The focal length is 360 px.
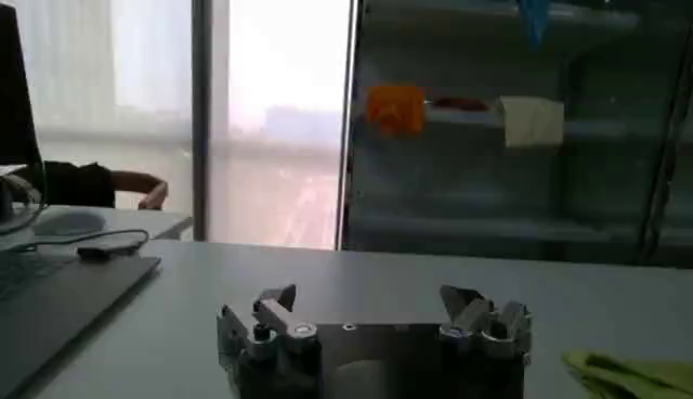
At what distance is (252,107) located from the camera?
1.691 meters

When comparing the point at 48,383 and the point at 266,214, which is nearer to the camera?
the point at 48,383

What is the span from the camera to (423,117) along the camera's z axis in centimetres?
112.9

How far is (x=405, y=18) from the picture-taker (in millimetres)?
1278

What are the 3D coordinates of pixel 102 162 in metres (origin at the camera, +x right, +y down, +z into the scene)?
(-1.205, -0.205, 1.740)

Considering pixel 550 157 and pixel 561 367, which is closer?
pixel 561 367

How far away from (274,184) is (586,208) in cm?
135.1

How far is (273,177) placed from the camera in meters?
1.743

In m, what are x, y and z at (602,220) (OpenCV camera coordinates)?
(0.936, 0.062, 1.301)

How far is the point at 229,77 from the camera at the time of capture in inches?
65.76

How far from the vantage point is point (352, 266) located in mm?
563

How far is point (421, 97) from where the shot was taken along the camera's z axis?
3.693ft

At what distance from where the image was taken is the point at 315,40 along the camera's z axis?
5.347 ft

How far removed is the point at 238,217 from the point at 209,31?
87.6cm

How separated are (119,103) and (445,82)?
1513mm

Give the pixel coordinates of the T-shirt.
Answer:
(628, 371)

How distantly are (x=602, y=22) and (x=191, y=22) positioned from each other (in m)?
1.642

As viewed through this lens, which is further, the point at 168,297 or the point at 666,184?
the point at 666,184
